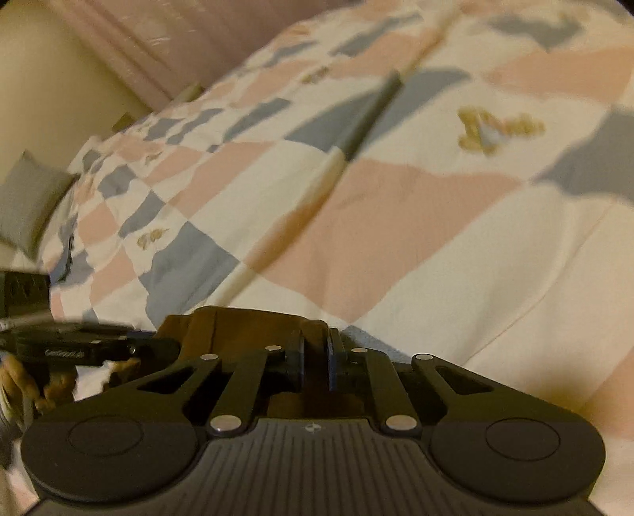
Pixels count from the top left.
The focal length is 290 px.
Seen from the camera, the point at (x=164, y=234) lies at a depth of 14.4 in.
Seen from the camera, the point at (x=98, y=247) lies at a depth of 20.5 in.
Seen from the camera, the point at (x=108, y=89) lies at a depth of 47.2 in.
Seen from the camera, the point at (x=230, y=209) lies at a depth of 11.2 in.
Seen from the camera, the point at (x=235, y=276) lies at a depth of 9.2 in.
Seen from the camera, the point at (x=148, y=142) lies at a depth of 27.8 in.
